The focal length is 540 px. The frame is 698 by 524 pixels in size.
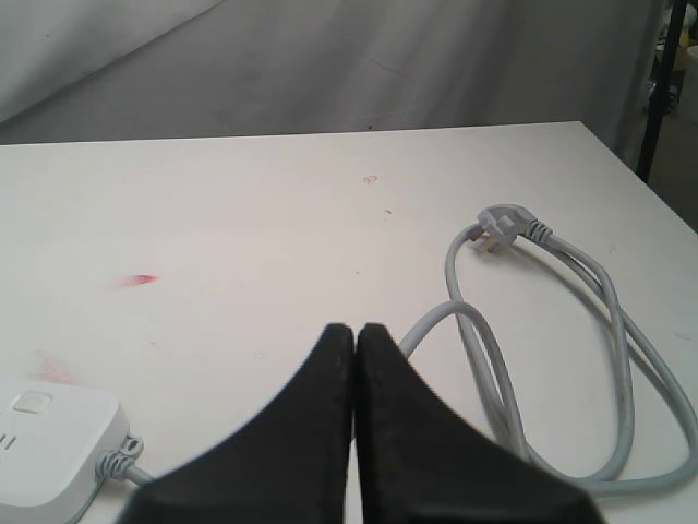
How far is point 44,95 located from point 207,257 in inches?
24.96

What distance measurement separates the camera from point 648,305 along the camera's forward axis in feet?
1.32

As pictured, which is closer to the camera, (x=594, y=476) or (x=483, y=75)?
(x=594, y=476)

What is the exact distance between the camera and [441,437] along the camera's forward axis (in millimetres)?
72

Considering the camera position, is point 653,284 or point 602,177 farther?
point 602,177

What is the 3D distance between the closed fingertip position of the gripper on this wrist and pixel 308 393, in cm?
3.8

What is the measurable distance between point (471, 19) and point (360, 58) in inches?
7.49

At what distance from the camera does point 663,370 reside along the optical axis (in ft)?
1.12

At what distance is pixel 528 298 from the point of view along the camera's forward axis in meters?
0.41

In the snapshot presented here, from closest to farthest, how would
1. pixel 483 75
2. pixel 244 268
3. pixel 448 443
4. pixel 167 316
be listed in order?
pixel 448 443
pixel 167 316
pixel 244 268
pixel 483 75

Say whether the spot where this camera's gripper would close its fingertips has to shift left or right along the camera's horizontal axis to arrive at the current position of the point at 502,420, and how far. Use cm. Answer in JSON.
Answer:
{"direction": "right", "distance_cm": 9.1}

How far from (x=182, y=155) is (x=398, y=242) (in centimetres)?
31.0

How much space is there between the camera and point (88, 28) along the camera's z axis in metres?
0.85

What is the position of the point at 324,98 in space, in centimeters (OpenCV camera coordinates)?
(-3.9, -24.8, 94.1)

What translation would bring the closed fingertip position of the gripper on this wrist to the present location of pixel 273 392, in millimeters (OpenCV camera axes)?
(-48, 62, 222)

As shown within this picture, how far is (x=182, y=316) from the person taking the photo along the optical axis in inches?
15.91

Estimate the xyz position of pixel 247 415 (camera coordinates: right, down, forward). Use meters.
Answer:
(-0.061, 0.106, 0.328)

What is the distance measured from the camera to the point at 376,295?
419 millimetres

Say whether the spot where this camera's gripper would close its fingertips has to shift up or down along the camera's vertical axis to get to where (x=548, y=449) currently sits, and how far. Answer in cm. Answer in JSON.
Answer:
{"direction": "down", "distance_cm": 8.4}

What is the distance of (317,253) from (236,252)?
0.236 ft

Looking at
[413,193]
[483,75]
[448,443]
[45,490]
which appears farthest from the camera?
[483,75]

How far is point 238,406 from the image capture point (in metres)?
0.33

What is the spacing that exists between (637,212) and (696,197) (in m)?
0.87

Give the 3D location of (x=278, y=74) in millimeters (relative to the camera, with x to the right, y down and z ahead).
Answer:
(-116, -281, 914)

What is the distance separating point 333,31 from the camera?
88.2 centimetres

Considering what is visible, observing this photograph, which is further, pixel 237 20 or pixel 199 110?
pixel 199 110

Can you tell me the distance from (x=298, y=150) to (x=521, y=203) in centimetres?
27.0
